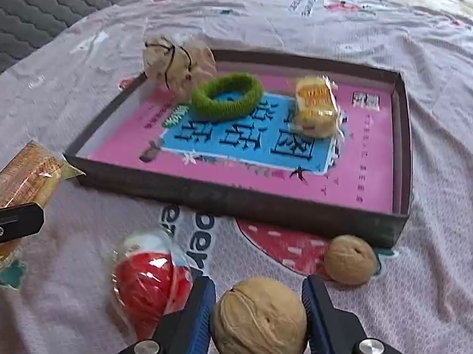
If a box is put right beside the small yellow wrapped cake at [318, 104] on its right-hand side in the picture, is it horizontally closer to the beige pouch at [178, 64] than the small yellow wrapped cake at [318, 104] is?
no
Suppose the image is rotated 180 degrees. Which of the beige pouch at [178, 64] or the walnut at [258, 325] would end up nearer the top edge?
the walnut
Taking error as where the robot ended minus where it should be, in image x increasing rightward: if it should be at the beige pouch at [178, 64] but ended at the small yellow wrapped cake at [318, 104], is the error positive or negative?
positive
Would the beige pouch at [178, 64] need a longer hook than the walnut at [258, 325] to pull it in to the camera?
yes
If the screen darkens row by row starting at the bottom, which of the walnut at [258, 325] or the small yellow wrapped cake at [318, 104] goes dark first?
the walnut
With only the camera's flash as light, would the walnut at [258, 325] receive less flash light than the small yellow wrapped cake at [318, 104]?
no
